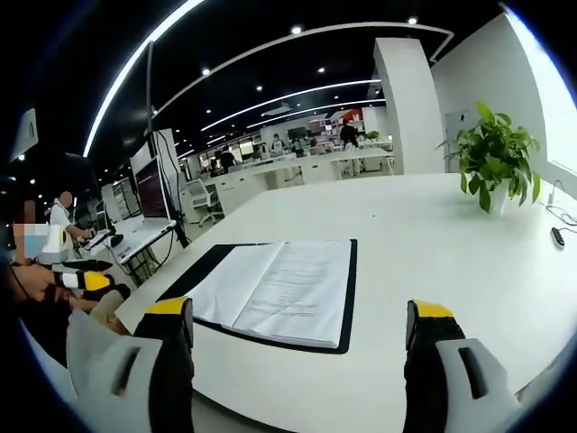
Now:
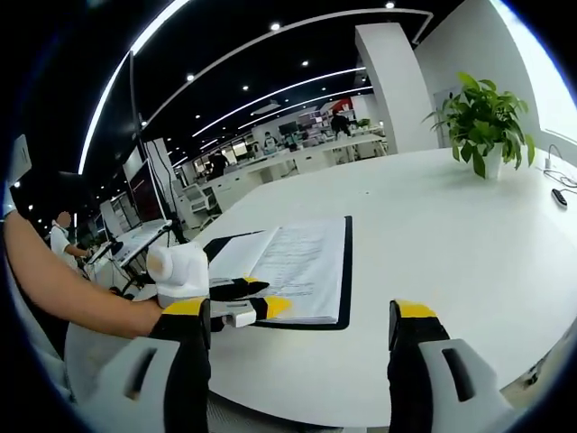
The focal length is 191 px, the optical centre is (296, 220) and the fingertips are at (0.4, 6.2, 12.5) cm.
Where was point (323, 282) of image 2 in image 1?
[326, 306]
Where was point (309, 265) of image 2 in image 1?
[314, 287]
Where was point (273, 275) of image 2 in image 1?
[278, 293]
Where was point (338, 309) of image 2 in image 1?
[339, 334]
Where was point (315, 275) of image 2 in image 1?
[319, 298]
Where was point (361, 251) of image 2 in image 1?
[364, 277]
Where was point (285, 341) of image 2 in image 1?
[287, 360]
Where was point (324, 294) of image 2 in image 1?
[326, 317]
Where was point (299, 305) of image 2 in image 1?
[302, 326]
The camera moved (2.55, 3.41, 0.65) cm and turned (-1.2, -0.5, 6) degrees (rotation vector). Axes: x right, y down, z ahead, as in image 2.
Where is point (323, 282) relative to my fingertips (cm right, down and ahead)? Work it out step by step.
In image 1: (326, 306)
Lens distortion: too large to triangulate
Depth ≈ 28.7 cm
Right of the camera ≈ 4.2 cm
Down from the camera ≈ 9.8 cm
From the fingertips = (right, down, depth) - fingertips = (4.2, 9.8, 28.7) - (0.4, 6.2, 12.5) = (3.8, 3.6, 16.2) cm
Between the fingers? no
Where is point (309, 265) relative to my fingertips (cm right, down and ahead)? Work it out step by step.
In image 1: (314, 287)
Lens distortion: too large to triangulate
Depth ≈ 33.8 cm
Right of the camera ≈ 2.4 cm
Down from the camera ≈ 8.1 cm
From the fingertips = (right, down, depth) - fingertips = (2.4, 8.1, 33.8) - (0.4, 6.2, 12.5) = (2.0, 1.9, 21.3) cm
Between the fingers? no
